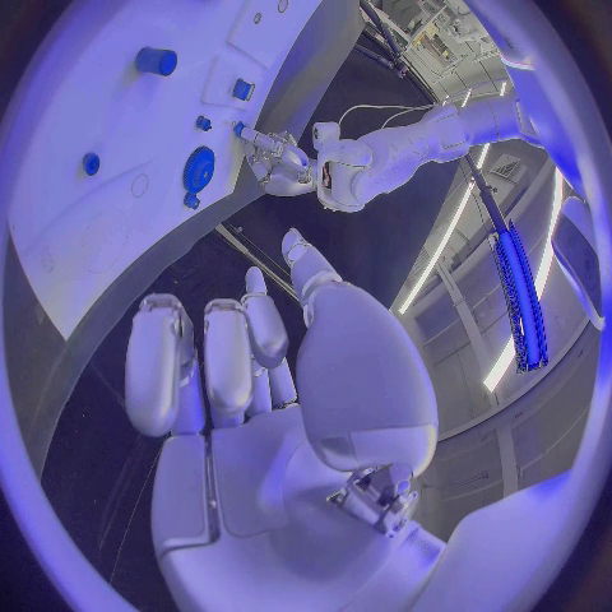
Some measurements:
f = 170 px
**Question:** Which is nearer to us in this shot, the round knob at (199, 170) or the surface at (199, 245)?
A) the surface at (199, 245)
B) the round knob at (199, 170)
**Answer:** B

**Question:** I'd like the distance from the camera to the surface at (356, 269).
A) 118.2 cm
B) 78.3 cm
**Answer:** A

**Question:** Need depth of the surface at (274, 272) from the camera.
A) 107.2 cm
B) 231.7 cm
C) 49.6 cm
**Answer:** A

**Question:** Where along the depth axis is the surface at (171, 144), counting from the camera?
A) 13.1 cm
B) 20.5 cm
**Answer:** A

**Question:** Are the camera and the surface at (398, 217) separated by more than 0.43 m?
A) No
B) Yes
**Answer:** B

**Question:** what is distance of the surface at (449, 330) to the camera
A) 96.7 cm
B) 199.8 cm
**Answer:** B

